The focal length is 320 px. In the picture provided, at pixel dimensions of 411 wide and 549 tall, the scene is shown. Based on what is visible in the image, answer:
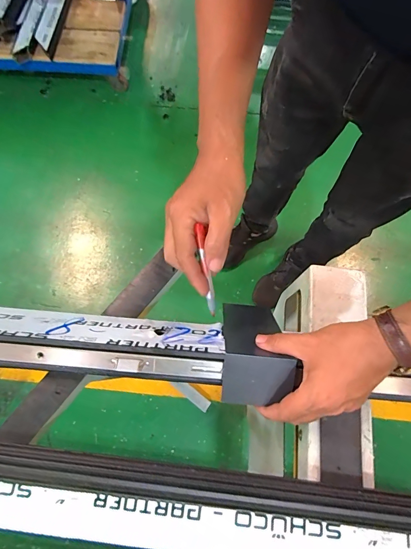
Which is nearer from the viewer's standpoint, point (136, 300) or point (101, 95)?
point (136, 300)

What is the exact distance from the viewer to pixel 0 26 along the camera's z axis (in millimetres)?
1240

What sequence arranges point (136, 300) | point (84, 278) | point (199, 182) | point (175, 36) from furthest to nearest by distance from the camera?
point (175, 36), point (84, 278), point (136, 300), point (199, 182)

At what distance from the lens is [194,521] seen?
1.138 ft

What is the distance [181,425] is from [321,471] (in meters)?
0.807

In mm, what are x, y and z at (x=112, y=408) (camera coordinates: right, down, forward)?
(-331, 477, 1149)

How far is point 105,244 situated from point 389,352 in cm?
115.2

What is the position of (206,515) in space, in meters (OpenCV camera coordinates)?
(0.001, 0.258, 0.349)

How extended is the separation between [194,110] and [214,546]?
1507 millimetres

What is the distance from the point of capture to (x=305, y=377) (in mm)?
329

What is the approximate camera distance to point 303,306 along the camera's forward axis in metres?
0.494

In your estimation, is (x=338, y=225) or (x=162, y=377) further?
(x=338, y=225)

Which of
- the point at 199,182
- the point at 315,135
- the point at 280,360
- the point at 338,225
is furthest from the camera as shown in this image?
the point at 338,225

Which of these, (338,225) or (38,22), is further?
(38,22)

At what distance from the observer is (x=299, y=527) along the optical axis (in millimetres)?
345

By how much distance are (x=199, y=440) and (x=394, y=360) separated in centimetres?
96.0

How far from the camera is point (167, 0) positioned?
5.285ft

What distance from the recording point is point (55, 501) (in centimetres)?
35.3

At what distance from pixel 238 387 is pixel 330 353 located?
0.110m

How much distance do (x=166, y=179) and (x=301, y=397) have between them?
3.894ft

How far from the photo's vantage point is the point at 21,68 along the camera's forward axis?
1.466m

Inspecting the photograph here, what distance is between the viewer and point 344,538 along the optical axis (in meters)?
0.343

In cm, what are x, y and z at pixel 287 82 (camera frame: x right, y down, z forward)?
(14.7, -34.2, 55.9)
